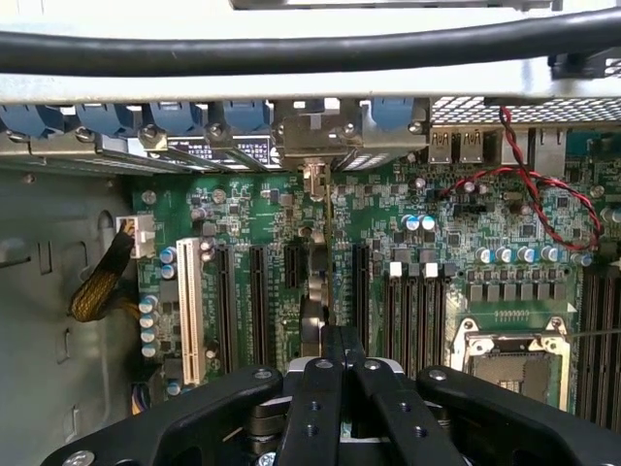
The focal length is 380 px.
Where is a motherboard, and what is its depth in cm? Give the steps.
Location: (456, 281)
Opposite edges: (139, 271), (585, 271)
Apparent size = 585 - 139 = 446 px
True size ≈ 27.5 cm
Depth = focal length × true size / apparent size = 380 × 27.5 / 446 = 23.4 cm
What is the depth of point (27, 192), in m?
0.151
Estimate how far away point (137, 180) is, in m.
0.227
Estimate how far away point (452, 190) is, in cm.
22.4
